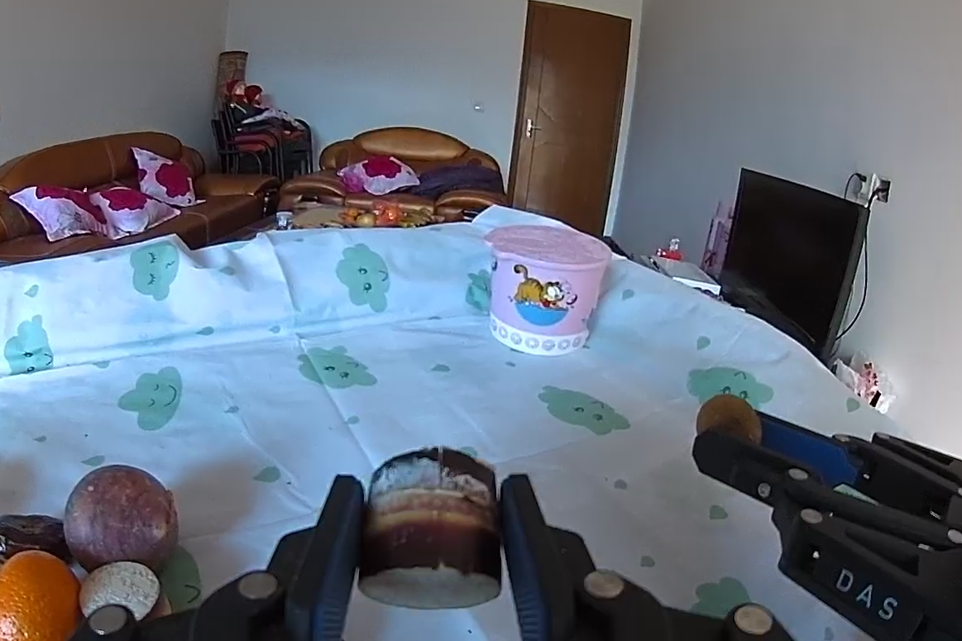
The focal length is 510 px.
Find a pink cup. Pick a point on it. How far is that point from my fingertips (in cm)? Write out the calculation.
Where the fingertips would meet: at (430, 493), depth ≈ 13.1 cm
Pink cup: at (548, 271), depth ≈ 36.0 cm
Ahead = object depth − fingertip depth = 36.0 − 13.1 = 22.9 cm
Right of the fingertips ≈ 8.7 cm
Down from the fingertips ≈ -10.1 cm
Distance = √(ahead² + right² + down²) = √(22.9² + 8.7² + (-10.1)²) = 26.5 cm
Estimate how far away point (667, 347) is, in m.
0.377
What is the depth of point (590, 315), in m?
0.396
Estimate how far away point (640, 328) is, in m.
0.405
